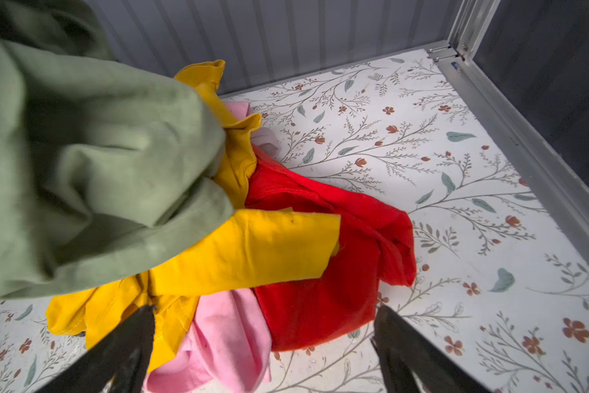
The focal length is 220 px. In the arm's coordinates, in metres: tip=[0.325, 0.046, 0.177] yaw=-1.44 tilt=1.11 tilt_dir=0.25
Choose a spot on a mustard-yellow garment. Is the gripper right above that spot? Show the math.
Mustard-yellow garment: at (266, 247)
Spot straight below the gripper: (293, 337)
Offset right in the picture: about -0.013 m
Offset up in the picture: about 0.055 m
Picture right, in the arm's axes = (cos(yaw), sin(yaw)) = (cos(-1.44), sin(-1.44)) = (0.130, -0.991)
Picture up, in the arm's axes = (-sin(yaw), cos(yaw)) = (0.991, 0.130)
Move = offset right * picture right + offset up * picture up = -0.013 * (0.130, -0.991) + 0.055 * (0.991, 0.130) = (0.053, 0.020) m
Target = tip + move = (0.325, 0.046) + (0.053, 0.020) = (0.378, 0.066) m
Distance to move = sqrt(0.053^2 + 0.020^2) = 0.057 m
Lined up (within 0.02 m)? 0.057 >= 0.02, so no
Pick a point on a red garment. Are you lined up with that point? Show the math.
Red garment: at (312, 310)
Spot straight below the gripper: (293, 337)
Offset right in the picture: about 0.016 m
Offset up in the picture: about 0.017 m
Picture right, in the arm's axes = (cos(yaw), sin(yaw)) = (cos(-1.44), sin(-1.44)) = (0.130, -0.991)
Picture up, in the arm's axes = (-sin(yaw), cos(yaw)) = (0.991, 0.130)
Move = offset right * picture right + offset up * picture up = 0.016 * (0.130, -0.991) + 0.017 * (0.991, 0.130) = (0.019, -0.014) m
Target = tip + move = (0.325, 0.046) + (0.019, -0.014) = (0.344, 0.032) m
Distance to move = sqrt(0.019^2 + (-0.014)^2) = 0.024 m
Lined up (within 0.02 m)? 0.024 >= 0.02, so no
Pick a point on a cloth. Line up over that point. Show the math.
Cloth: at (227, 343)
Spot straight below the gripper: (293, 337)
Offset right in the picture: about -0.044 m
Offset up in the picture: about -0.003 m
Picture right, in the arm's axes = (cos(yaw), sin(yaw)) = (cos(-1.44), sin(-1.44)) = (0.130, -0.991)
Picture up, in the arm's axes = (-sin(yaw), cos(yaw)) = (0.991, 0.130)
Move = offset right * picture right + offset up * picture up = -0.044 * (0.130, -0.991) + (-0.003) * (0.991, 0.130) = (-0.009, 0.043) m
Target = tip + move = (0.325, 0.046) + (-0.009, 0.043) = (0.316, 0.089) m
Distance to move = sqrt((-0.009)^2 + 0.043^2) = 0.044 m
Lined up before moving (within 0.02 m)? 0.044 >= 0.02, so no
